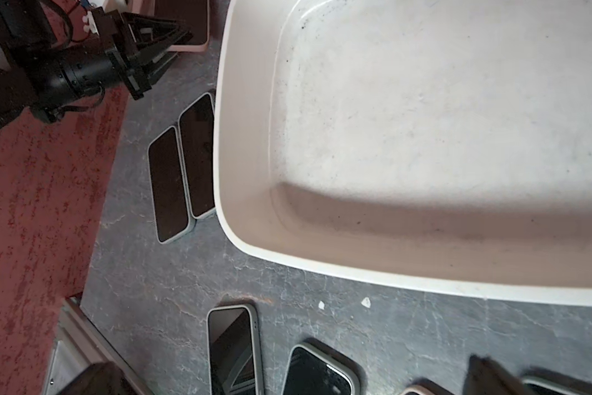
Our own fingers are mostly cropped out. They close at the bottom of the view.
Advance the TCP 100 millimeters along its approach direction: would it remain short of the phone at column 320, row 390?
yep
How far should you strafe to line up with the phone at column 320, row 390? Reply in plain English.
31 millimeters right or so.
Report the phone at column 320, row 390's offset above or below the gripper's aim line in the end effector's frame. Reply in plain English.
Roughly 236 millimeters down.
